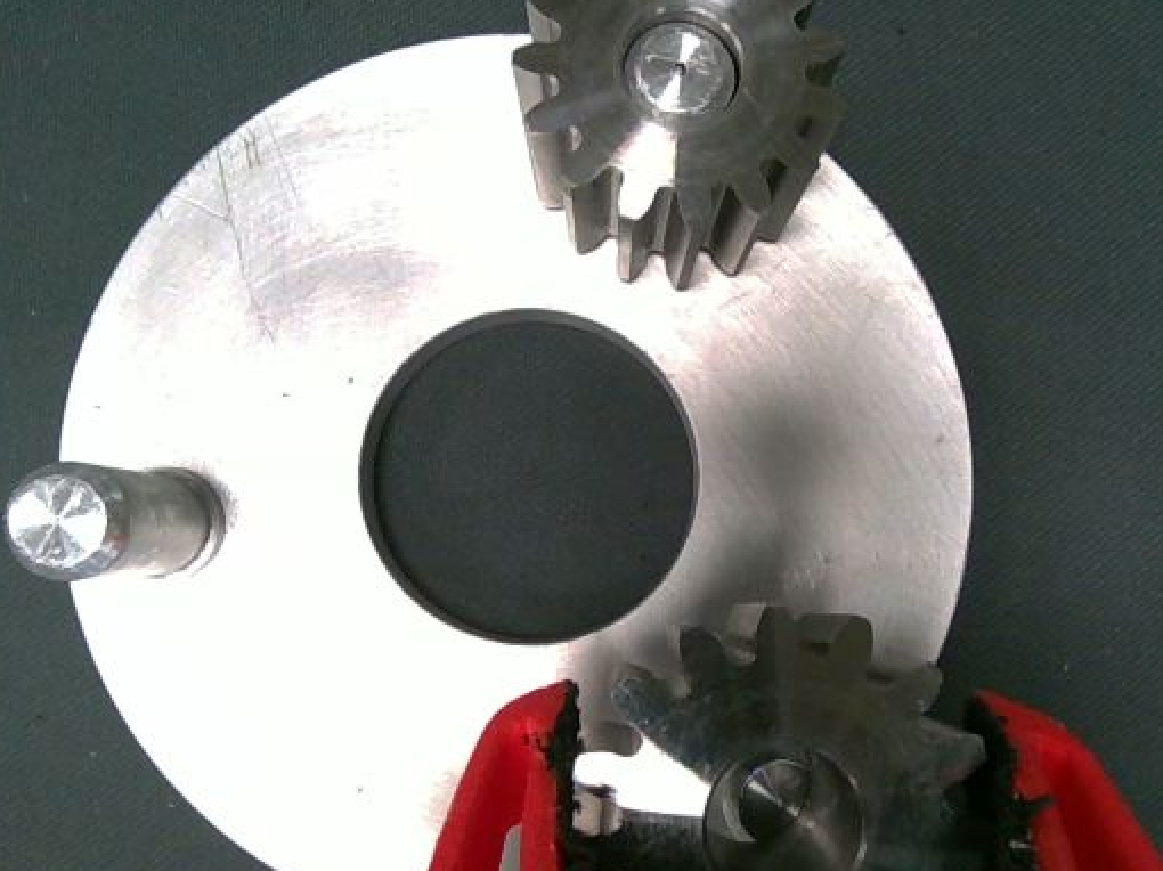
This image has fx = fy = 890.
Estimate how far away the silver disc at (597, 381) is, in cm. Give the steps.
Real size ≈ 13.2 cm
Edges: (88, 631), (895, 236)
Size in pixels = √((895 − 88)² + (631 − 236)²) = 898 px
Depth = focal length × real size ÷ size in pixels = 890 × 13.2 ÷ 898 = 13.1 cm
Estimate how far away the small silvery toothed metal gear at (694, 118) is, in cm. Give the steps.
Real size ≈ 3.9 cm
Edges: (525, 118), (840, 118)
Size in pixels = 840 − 525 = 315 px
Depth = focal length × real size ÷ size in pixels = 890 × 3.9 ÷ 315 = 11.0 cm
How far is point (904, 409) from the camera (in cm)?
13.7
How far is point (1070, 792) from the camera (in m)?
0.080
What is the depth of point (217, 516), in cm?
12.5
